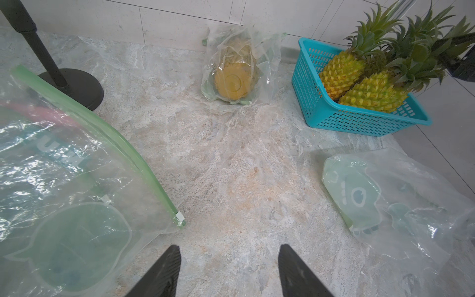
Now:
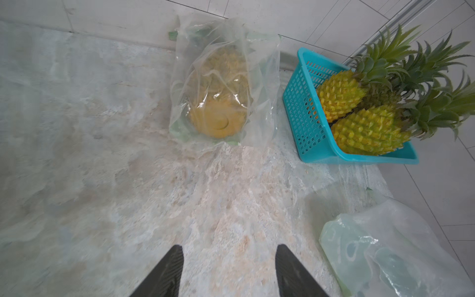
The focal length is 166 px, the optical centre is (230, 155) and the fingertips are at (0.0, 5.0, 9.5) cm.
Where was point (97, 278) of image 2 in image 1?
[157, 168]
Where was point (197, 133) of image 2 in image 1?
[220, 97]
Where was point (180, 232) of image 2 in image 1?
[207, 155]
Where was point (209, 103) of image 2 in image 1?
[226, 67]
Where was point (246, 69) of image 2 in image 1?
[250, 42]
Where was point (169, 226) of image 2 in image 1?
[200, 150]
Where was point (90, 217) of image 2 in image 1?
[153, 137]
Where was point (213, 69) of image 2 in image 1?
[229, 45]
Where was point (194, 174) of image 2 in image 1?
[217, 124]
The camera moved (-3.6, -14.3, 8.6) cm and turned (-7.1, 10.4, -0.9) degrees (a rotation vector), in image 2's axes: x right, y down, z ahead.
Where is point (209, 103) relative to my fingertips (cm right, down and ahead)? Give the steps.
Same point in image 1: (226, 67)
Lens distortion: small, but non-square pixels can throw off triangulation
Estimated depth: about 21.4 cm
Right of the camera: about -2.8 cm
Down from the camera: about -6.3 cm
From the fingertips = (right, down, depth) - fingertips = (-2.8, -6.3, 21.4) - (0.0, 5.0, 9.5) = (-2.8, -11.3, 11.9) cm
Between the fingers? no
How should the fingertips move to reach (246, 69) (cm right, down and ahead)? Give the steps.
Same point in image 1: (250, 42)
Lens distortion: small, but non-square pixels can throw off triangulation
Estimated depth: about 22.3 cm
Right of the camera: about 2.1 cm
Down from the camera: about -10.8 cm
From the fingertips = (right, down, depth) - fingertips = (2.1, -10.8, 22.3) - (0.0, 5.0, 9.5) = (2.1, -15.8, 12.8) cm
Between the fingers? no
